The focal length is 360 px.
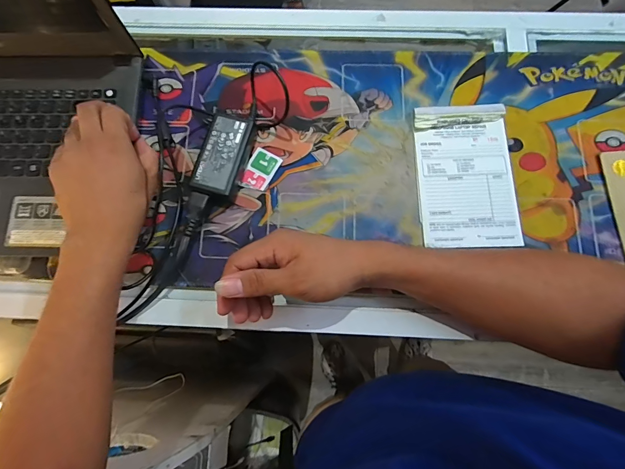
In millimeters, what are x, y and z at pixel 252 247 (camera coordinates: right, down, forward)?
(-54, 12, 320)

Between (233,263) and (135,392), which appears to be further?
(135,392)

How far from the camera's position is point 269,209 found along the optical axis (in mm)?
400

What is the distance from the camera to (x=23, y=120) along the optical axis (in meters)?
0.414

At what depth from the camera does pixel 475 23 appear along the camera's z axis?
0.458 meters

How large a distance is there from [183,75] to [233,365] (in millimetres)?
859

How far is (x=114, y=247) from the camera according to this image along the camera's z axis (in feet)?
1.078

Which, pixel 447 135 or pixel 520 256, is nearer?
pixel 520 256

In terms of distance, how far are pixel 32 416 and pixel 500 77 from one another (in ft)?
1.863

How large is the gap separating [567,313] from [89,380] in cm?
39.8

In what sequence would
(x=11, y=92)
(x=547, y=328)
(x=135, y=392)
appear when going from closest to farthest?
(x=547, y=328) → (x=11, y=92) → (x=135, y=392)

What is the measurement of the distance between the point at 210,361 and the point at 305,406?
1.620ft

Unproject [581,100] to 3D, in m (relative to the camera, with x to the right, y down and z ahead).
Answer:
(0.314, -0.156, 0.417)

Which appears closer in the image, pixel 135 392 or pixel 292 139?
pixel 292 139

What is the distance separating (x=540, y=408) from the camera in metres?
0.271

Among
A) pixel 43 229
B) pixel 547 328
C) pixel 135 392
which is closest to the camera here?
pixel 547 328

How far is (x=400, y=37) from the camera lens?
0.472m

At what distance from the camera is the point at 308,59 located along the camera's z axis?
0.448 m

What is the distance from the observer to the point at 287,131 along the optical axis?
0.422 m

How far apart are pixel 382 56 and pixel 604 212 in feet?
1.023

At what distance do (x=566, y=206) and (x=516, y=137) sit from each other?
0.312 ft

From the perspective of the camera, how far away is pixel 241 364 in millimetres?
1084

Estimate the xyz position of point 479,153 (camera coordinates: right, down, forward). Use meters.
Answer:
(0.191, -0.093, 0.409)
